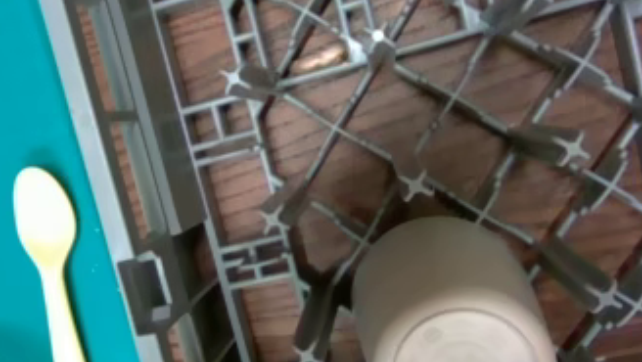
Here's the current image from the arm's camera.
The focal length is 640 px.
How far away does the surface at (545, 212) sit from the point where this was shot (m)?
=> 0.31 metres.
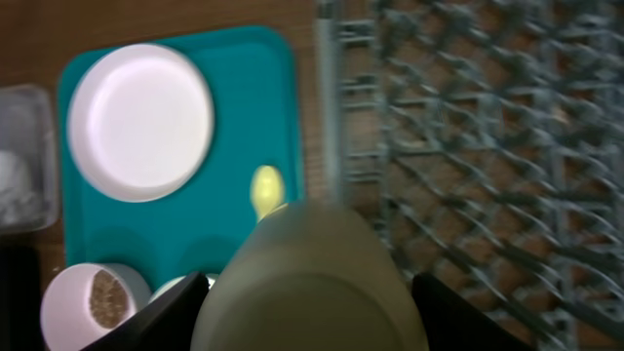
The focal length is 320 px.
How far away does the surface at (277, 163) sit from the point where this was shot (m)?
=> 0.36 metres.
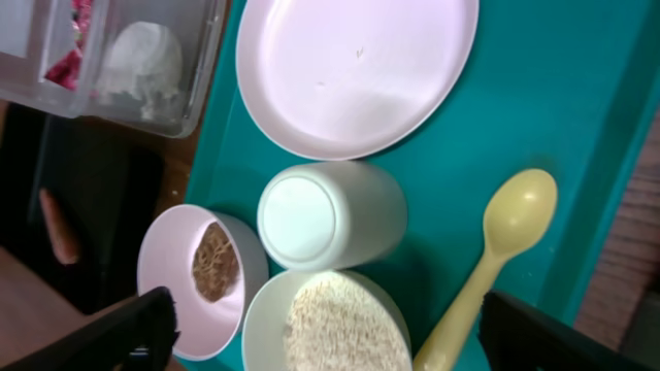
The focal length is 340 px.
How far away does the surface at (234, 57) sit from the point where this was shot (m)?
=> 0.30 metres.
